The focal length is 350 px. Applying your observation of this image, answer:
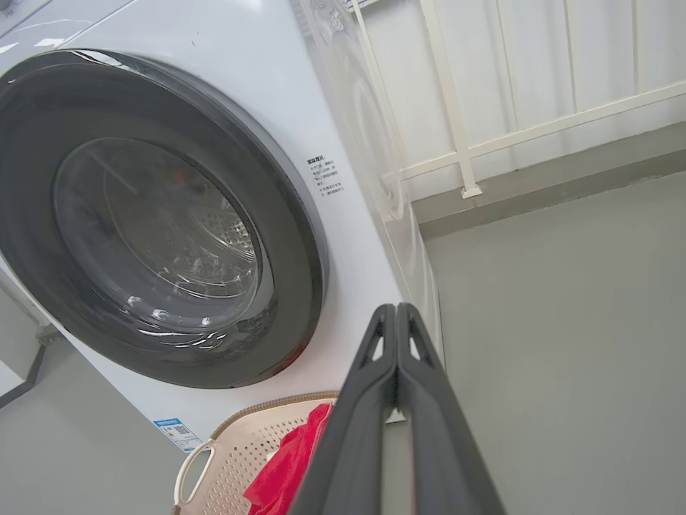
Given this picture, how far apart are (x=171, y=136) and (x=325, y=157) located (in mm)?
176

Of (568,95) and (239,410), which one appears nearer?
(239,410)

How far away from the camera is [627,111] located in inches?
48.27

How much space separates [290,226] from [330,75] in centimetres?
19.2

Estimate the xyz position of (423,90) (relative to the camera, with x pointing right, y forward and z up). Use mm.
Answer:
(296, 1306, 612)

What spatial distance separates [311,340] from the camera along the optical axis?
570 mm

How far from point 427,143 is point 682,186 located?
2.834 ft

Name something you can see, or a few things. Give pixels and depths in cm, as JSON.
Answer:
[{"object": "white railing", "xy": [593, 110], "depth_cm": 116.3}]

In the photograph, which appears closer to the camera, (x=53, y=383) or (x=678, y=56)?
(x=678, y=56)

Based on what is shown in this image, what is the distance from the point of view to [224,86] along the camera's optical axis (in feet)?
1.376

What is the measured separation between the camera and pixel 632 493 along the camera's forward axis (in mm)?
391

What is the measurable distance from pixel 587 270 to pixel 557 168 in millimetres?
610

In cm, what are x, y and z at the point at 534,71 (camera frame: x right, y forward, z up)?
(67.0, 119.9, 65.5)

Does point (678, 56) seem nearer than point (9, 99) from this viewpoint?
No

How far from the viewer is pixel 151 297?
64.6 centimetres

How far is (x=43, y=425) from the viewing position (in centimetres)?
132.8

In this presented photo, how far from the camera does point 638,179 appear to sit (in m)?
1.093

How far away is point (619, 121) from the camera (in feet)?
4.087
